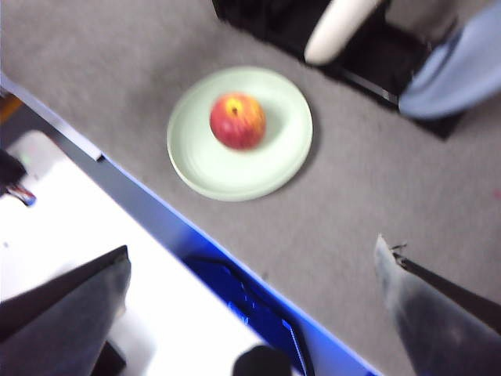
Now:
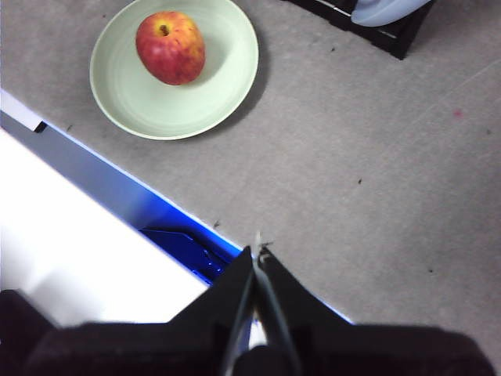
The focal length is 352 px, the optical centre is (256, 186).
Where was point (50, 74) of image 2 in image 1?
[133, 133]
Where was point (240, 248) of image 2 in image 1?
[286, 299]
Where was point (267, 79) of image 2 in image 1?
[318, 150]
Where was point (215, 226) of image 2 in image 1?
[264, 278]
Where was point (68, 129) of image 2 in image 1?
[145, 181]
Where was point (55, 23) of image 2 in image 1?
[141, 90]
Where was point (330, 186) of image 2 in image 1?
[372, 251]
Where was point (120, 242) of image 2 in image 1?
[179, 285]
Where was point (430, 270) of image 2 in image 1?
hidden
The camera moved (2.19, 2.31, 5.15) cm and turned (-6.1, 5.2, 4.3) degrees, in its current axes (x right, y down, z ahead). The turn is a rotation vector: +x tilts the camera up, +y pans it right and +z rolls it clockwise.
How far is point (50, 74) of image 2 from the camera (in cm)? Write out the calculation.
Same point in image 1: (133, 133)
Lens distortion: small
Without the rotation = (133, 133) rotated by (6.1, -5.2, -4.3) degrees = (87, 102)
Shift in x = 87 - 50 = 37 px
Pixels from centre = 87 - 256 = -169 px
Depth = (focal length × move right - pixels from centre × move ahead) / shift = (352 × 2.19 - (-169) × 5.15) / 37 = (770.88 - (-870.35)) / 37 = 1641.23 / 37 = 44.4 cm
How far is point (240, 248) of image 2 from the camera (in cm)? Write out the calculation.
Same point in image 1: (286, 299)
Lens distortion: small
Without the rotation = (286, 299) rotated by (6.1, -5.2, -4.3) degrees = (260, 257)
Shift in x = 260 - 240 = 20 px
Pixels from centre = 260 - 256 = 4 px
Depth = (focal length × move right - pixels from centre × move ahead) / shift = (352 × 2.19 - 4 × 5.15) / 20 = (770.88 - 20.6) / 20 = 750.28 / 20 = 37.5 cm
